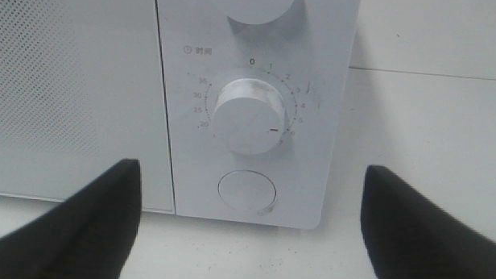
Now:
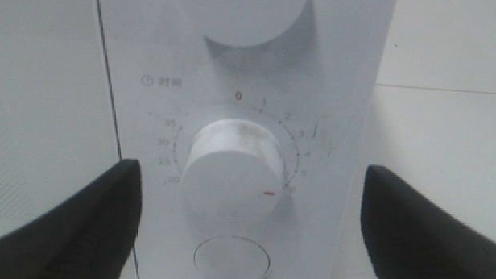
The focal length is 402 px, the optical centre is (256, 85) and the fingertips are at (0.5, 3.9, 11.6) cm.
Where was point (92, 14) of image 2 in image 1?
[151, 2]
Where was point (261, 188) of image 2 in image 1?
[268, 126]
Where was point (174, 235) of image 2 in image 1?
[203, 168]
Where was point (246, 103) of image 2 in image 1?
[258, 67]
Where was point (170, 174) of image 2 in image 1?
[202, 120]
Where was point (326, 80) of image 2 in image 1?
[315, 50]
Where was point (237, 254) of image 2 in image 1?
[251, 185]
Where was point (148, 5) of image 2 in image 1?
out of view
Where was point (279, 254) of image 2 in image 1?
[282, 185]
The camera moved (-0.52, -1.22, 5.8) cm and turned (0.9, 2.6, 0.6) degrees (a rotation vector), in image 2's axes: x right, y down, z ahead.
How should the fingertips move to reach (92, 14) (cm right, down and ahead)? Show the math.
Match in image 1: (151, 2)
Lens distortion: small
Corrected for the turn = (151, 2) rotated by (-0.9, -2.6, -0.6) degrees = (131, 9)
Disparity in x = 131 - 92 = 39 px
Pixels from centre = 131 - 256 = -125 px
Depth = (focal length * move right - pixels from centre * move ahead) / disparity = (402 * (-0.52) - (-125) * 5.8) / 39 = (-209.04 - (-725)) / 39 = 515.96 / 39 = 13.2 cm
Right of the camera = (x - centre x) * depth / focal length = (92 - 256) * 13.2 / 402 = -5.4 cm
Down from the camera = (y - centre y) * depth / focal length = (14 - 85) * 13.2 / 402 = -2.3 cm
From the fingertips = (right, down, depth) - fingertips = (-5.4, -2.3, 13.2) - (0.5, 3.9, 11.6) = (-5.9, -6.2, 1.6) cm
Is that point where the fingertips would close? no
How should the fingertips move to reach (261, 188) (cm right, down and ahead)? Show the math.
Match in image 1: (268, 126)
Lens distortion: small
Corrected for the turn = (268, 126) rotated by (-0.9, -2.6, -0.6) degrees = (250, 132)
Disparity in y = 132 - 188 = -56 px
Pixels from centre = 132 - 85 = 47 px
Depth = (focal length * move down - pixels from centre * move ahead) / disparity = (402 * (-1.22) - 47 * 5.8) / (-56) = (-490.44 - 272.6) / (-56) = -763.04 / (-56) = 13.6 cm
Right of the camera = (x - centre x) * depth / focal length = (261 - 256) * 13.6 / 402 = 0.2 cm
Down from the camera = (y - centre y) * depth / focal length = (188 - 85) * 13.6 / 402 = 3.5 cm
From the fingertips = (right, down, depth) - fingertips = (0.2, 3.5, 13.6) - (0.5, 3.9, 11.6) = (-0.3, -0.4, 2.0) cm
Is that point where the fingertips would close? no
